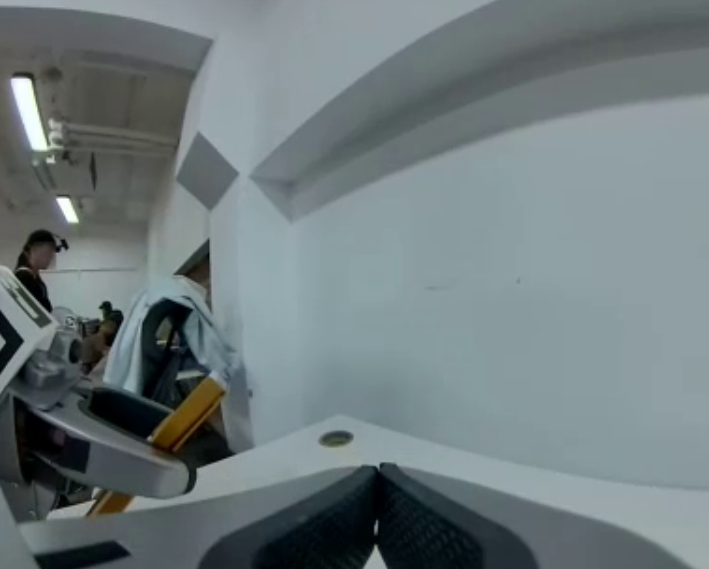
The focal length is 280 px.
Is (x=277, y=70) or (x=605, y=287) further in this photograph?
(x=277, y=70)

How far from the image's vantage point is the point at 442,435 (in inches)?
21.75

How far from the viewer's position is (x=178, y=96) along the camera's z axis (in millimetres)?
2576

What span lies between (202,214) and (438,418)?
178.7 centimetres

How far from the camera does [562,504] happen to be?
23.5 cm

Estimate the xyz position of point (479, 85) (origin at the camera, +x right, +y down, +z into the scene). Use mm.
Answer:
(251, -432, 511)

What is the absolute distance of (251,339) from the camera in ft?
3.04

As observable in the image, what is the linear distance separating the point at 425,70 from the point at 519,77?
187 millimetres

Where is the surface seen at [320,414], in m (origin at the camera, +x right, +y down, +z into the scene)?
(-0.124, 0.447, 0.913)

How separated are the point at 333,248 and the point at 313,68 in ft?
1.68

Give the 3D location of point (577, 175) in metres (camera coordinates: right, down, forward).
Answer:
(0.364, -0.197, 0.382)

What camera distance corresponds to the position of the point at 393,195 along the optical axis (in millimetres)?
684

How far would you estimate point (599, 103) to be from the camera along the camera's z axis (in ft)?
1.12

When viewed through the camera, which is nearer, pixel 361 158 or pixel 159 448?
pixel 159 448

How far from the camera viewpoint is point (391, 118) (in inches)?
27.05

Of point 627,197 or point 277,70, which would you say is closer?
point 627,197

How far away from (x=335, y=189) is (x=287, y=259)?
0.33m

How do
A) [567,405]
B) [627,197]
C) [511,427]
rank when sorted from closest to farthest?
[627,197] < [567,405] < [511,427]

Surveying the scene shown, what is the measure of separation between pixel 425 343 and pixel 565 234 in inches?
14.06

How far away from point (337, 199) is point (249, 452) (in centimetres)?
70.3

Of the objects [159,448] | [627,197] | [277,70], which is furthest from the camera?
[277,70]

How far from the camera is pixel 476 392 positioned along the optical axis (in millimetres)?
503

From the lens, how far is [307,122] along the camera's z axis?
70.2cm
